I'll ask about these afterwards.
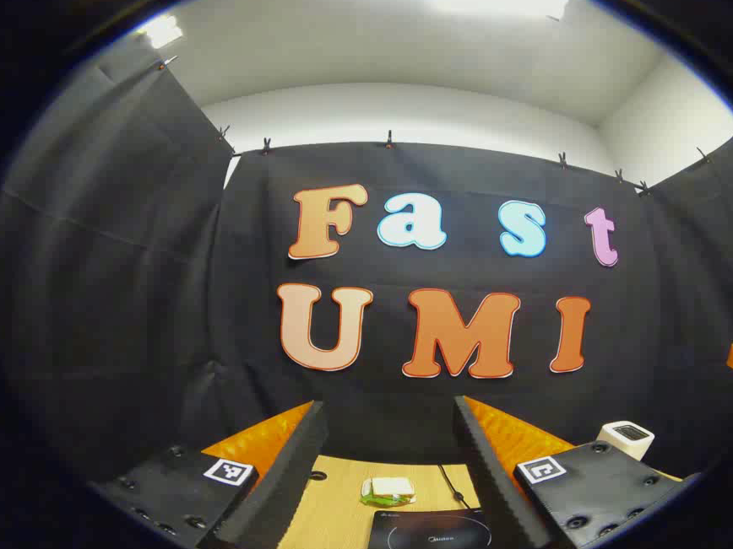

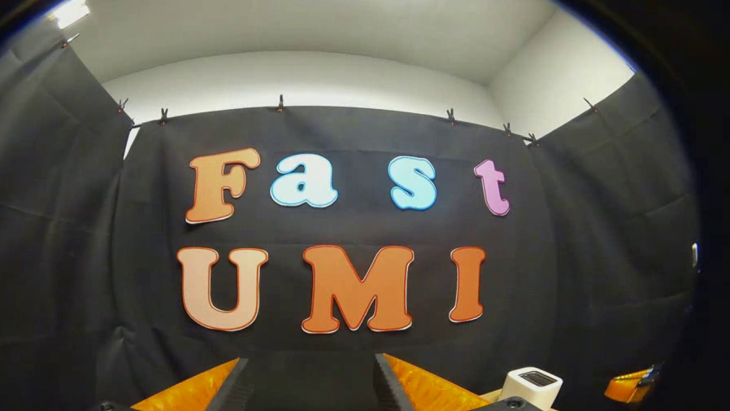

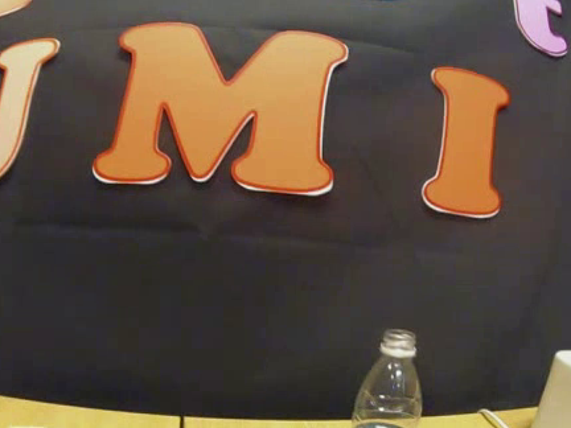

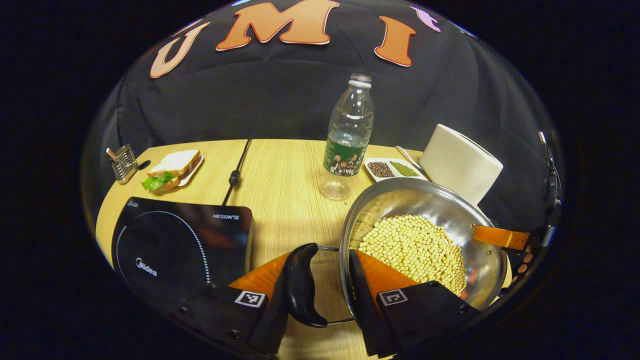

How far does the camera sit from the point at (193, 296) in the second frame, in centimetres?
Approx. 64.3 cm.
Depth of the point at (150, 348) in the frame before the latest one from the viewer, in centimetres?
Approx. 59.6 cm.
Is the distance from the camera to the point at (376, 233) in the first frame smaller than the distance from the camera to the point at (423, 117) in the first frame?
Yes.
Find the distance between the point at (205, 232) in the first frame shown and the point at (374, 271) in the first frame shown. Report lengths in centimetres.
Approx. 60.6 cm.
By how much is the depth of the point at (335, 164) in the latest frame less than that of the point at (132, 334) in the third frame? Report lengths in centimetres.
36.5 cm.
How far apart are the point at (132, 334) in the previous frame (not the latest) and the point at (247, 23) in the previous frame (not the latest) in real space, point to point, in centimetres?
Approx. 59.6 cm.
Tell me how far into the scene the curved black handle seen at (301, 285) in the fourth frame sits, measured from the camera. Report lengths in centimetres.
Approx. 8.8 cm.
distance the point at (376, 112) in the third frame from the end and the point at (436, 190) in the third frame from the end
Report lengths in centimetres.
Approx. 46.2 cm.
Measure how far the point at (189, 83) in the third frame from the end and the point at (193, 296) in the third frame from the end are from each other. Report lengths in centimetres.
Approx. 218.0 cm.
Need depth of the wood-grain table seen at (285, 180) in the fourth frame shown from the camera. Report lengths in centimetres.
Approx. 31.4 cm.
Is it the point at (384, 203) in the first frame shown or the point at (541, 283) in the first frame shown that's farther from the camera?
The point at (384, 203) in the first frame shown.
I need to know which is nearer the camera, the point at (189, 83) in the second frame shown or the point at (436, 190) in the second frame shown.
The point at (436, 190) in the second frame shown.
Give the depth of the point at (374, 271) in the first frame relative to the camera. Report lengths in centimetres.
Approx. 84.7 cm.
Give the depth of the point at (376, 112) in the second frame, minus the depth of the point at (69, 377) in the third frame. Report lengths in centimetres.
50.9 cm.
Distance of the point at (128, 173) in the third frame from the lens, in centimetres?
Approx. 60.3 cm.
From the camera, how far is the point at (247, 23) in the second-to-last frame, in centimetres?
Approx. 64.0 cm.
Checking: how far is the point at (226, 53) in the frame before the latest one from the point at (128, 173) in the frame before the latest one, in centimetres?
Approx. 26.1 cm.
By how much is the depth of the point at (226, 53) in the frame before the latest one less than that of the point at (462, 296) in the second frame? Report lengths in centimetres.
19.2 cm.
